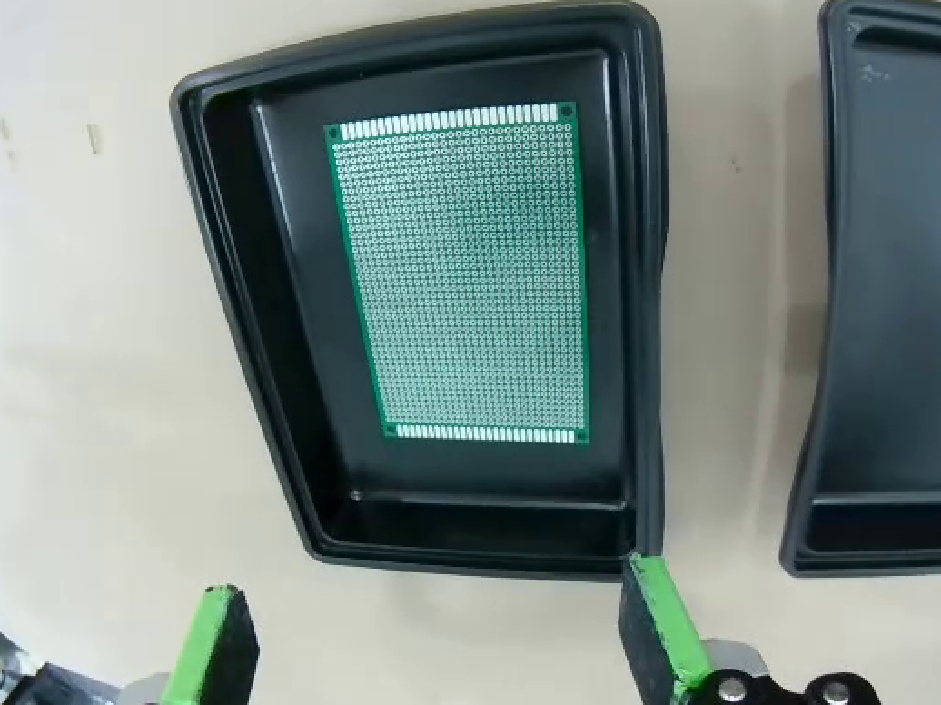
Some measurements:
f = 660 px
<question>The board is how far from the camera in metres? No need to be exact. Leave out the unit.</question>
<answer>0.21</answer>
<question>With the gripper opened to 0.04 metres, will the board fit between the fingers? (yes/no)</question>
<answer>No</answer>
